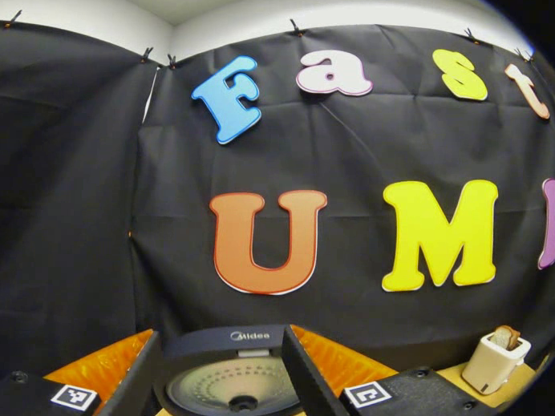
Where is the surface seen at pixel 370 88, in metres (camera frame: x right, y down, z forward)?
(0.278, -0.377, 0.610)

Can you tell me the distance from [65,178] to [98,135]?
0.20m

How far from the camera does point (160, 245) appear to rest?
652 mm

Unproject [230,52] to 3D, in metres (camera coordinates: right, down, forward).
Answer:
(-0.138, -0.671, 0.782)

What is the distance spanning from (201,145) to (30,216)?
0.57 meters

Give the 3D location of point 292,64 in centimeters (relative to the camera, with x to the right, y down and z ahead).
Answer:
(7.4, -52.8, 70.8)

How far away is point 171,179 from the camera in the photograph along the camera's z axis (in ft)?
2.33

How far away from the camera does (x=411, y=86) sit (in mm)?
572

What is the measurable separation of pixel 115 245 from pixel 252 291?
1.416 feet

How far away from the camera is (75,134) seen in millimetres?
553

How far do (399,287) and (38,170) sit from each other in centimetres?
98.4

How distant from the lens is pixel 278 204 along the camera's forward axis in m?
0.64

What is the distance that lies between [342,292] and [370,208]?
23.0 cm

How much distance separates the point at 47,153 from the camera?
475mm

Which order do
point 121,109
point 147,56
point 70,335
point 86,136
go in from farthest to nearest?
point 147,56 → point 121,109 → point 86,136 → point 70,335

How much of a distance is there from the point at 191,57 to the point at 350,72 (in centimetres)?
64.4

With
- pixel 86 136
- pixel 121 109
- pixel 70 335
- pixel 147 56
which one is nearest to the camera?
pixel 70 335

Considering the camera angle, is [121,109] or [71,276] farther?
[121,109]

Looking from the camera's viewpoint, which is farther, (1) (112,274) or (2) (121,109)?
(2) (121,109)

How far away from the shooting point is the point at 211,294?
602 mm

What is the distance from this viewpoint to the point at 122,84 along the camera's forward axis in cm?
70.4

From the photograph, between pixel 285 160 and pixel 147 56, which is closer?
pixel 285 160

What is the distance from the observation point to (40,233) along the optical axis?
44.6cm
